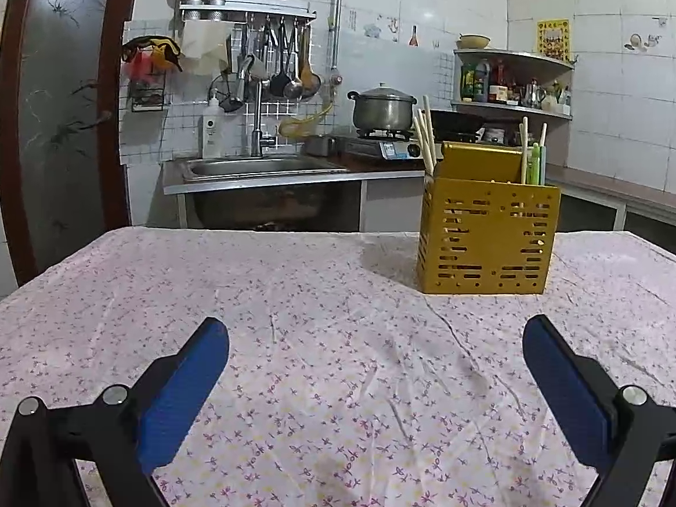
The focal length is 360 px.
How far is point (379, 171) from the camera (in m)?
1.157
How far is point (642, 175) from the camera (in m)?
1.523
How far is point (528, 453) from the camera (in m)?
0.171
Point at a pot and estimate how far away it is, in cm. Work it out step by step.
Position in the image: (385, 108)
Opposite edges: (354, 107), (412, 107)
Size in the image = 412 − 354 = 58 px
Physical size ≈ 22.8 cm
Depth = focal length × physical size ÷ size in the image = 360 × 22.8 ÷ 58 = 141.5 cm
